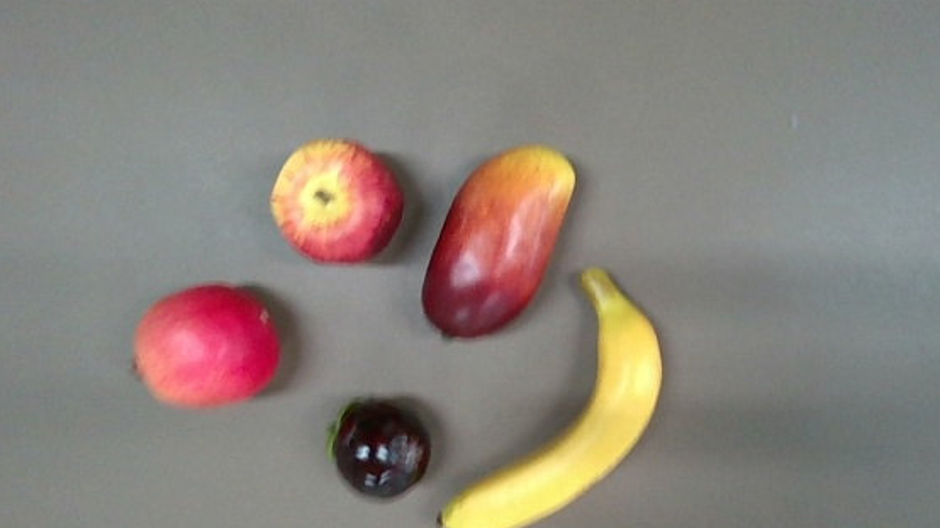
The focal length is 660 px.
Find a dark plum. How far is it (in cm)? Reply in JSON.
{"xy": [380, 447], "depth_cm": 38.7}
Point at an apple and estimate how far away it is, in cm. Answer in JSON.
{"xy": [336, 199], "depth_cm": 35.3}
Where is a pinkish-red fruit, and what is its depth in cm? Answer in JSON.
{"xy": [206, 345], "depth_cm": 37.2}
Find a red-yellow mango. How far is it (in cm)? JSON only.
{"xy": [496, 240], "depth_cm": 35.8}
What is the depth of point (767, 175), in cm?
39.7
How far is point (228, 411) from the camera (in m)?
0.445
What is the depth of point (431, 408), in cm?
43.6
